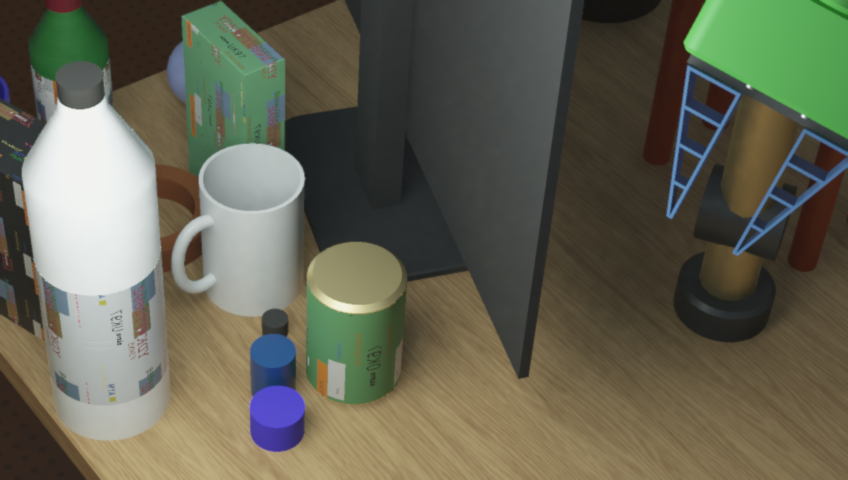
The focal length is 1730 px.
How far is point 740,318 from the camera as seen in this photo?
1.376 meters

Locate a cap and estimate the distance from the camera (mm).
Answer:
[275, 322], 1365 mm

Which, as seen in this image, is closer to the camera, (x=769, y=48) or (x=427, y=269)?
(x=769, y=48)

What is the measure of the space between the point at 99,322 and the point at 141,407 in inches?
4.06

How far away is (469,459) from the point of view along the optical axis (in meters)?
1.298

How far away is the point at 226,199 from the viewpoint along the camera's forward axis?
55.03 inches

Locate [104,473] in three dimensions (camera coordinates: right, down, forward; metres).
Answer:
(-0.234, 0.171, 1.269)

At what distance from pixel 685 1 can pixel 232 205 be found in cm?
40.8

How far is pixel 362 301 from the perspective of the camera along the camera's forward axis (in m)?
1.257

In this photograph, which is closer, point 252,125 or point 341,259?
point 341,259

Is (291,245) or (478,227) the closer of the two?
(478,227)

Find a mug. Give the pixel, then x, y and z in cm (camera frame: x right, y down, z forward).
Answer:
[247,242], at (-13.6, 0.2, 133.3)

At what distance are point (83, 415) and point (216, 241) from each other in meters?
0.171

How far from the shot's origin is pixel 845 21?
93.0cm

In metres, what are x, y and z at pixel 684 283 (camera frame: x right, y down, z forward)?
(0.210, 0.035, 1.397)

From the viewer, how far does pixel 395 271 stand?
50.43 inches

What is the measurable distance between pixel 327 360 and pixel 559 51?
1.176 feet

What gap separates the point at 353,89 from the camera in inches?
63.21

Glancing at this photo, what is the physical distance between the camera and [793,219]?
4.956 ft
